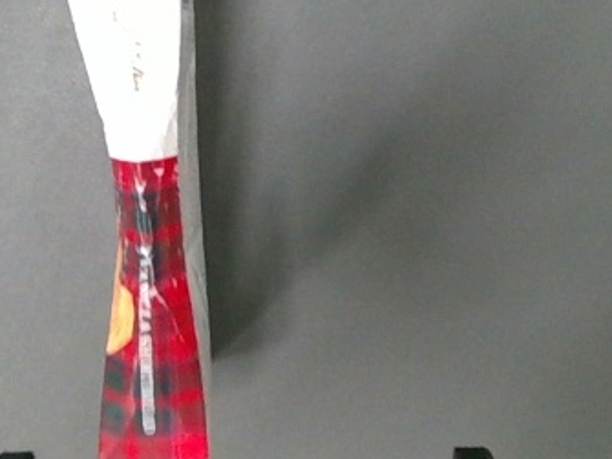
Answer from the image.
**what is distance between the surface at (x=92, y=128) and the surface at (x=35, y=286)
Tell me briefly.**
About 0.082 meters, straight-line.

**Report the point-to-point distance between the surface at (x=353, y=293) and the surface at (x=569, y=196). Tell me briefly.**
Close to 0.118 meters.

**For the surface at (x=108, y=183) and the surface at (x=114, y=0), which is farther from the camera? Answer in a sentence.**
The surface at (x=108, y=183) sits farther back.

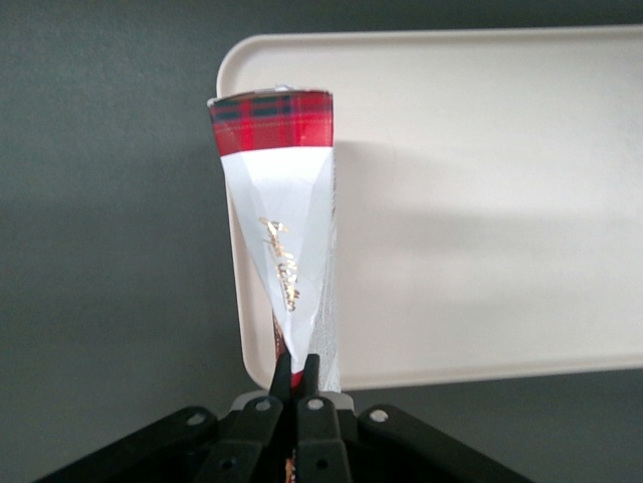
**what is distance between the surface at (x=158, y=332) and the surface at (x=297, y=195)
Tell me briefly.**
About 0.220 meters, straight-line.

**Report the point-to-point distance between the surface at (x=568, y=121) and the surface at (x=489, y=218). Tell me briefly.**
Close to 0.091 meters.

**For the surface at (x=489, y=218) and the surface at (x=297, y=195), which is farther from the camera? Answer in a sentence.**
The surface at (x=489, y=218) sits farther back.

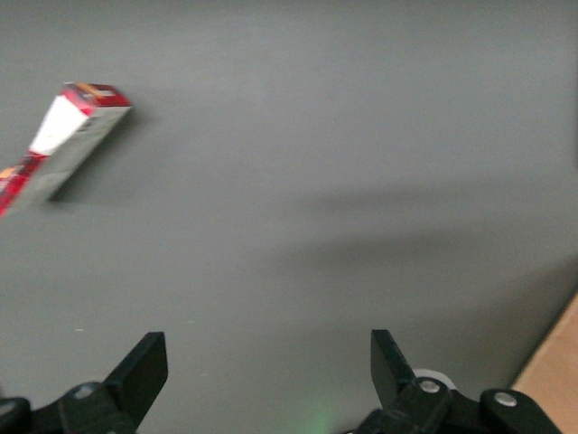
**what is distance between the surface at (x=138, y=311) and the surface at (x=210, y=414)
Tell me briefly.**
About 0.248 meters, straight-line.

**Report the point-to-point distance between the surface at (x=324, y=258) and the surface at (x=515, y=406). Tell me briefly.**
Close to 0.480 meters.

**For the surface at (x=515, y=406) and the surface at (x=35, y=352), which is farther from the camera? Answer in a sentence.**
The surface at (x=35, y=352) sits farther back.

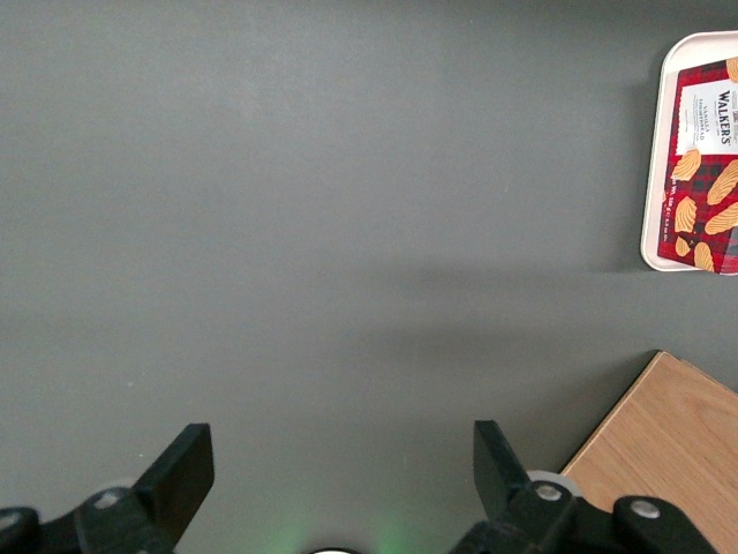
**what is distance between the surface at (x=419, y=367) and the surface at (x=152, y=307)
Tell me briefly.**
About 0.350 meters, straight-line.

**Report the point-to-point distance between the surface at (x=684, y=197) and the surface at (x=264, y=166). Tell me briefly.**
Close to 0.480 meters.

